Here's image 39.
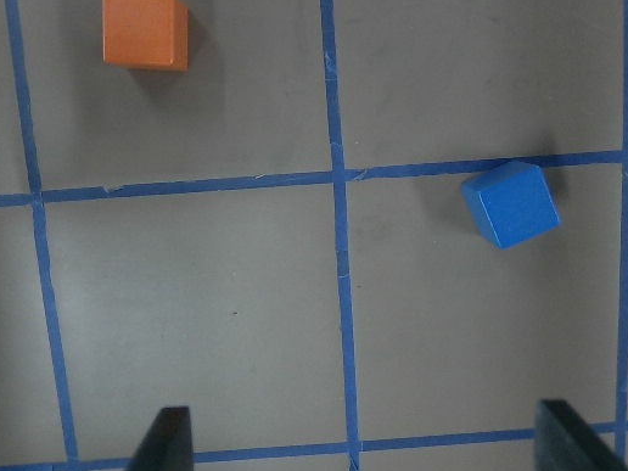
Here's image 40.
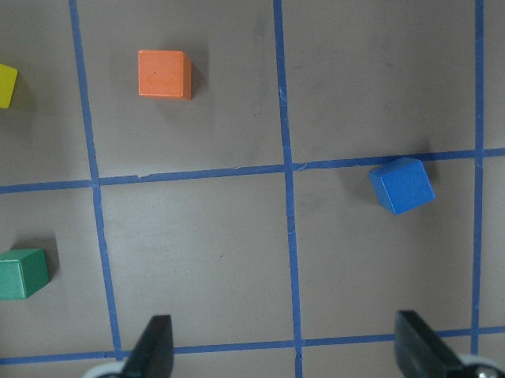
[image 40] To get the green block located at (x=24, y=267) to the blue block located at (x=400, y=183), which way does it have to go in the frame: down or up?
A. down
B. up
B. up
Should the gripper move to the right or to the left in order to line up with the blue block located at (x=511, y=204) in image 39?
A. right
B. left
A. right
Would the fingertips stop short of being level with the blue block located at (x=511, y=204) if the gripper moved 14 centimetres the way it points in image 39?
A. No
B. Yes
B. Yes
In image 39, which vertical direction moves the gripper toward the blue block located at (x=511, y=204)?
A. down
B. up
B. up
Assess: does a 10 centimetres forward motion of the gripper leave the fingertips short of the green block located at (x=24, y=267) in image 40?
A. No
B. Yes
B. Yes
